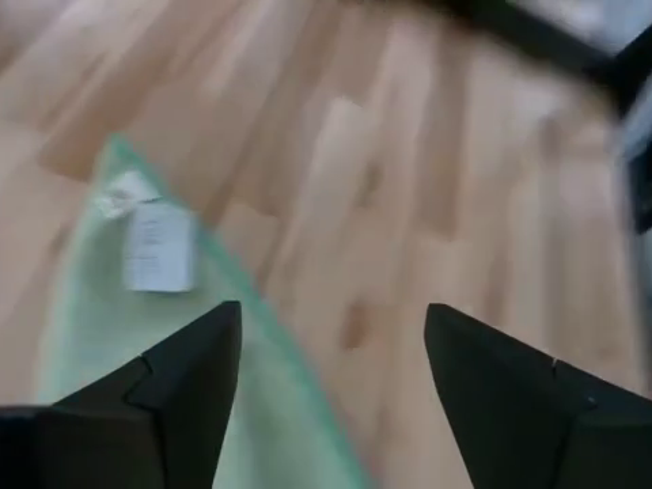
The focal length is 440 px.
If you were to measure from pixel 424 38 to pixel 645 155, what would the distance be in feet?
0.95

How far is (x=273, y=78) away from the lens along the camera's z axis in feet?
1.24

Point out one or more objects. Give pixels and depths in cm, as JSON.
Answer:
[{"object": "towel", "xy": [136, 326], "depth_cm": 25.3}]

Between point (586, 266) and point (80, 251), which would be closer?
point (80, 251)

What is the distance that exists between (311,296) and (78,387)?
0.15 metres

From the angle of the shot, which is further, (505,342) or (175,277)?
(175,277)

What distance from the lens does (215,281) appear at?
0.28 meters

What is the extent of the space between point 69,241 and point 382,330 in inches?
8.30

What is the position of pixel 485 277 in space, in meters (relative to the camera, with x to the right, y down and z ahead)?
(0.127, 0.027, 0.359)

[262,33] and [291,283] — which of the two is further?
[262,33]

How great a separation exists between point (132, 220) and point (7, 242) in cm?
7.1

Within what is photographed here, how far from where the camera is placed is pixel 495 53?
0.51m

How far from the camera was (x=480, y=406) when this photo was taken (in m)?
0.08

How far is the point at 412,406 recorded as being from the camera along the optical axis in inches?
11.43

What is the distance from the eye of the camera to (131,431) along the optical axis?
49 mm

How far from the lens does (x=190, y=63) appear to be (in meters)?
0.35

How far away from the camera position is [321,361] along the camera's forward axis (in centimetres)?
28.3

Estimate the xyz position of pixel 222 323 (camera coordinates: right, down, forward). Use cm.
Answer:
(-2.1, 1.6, 8.8)
